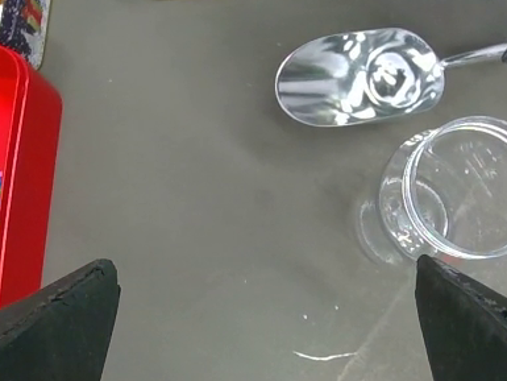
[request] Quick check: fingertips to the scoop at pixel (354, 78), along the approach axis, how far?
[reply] ~17.3 cm
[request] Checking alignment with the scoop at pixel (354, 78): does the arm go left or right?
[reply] Right
